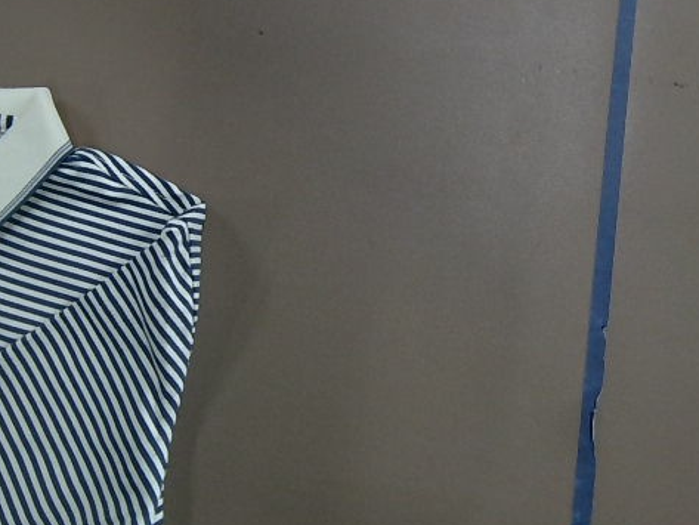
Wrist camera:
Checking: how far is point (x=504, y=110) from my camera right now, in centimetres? 39.2 cm
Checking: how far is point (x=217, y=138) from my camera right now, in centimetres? 40.0 cm
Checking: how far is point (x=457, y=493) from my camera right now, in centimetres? 35.3 cm
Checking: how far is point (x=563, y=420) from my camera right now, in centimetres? 35.7 cm
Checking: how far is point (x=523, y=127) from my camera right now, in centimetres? 39.0 cm
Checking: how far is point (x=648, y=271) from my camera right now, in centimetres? 37.0 cm
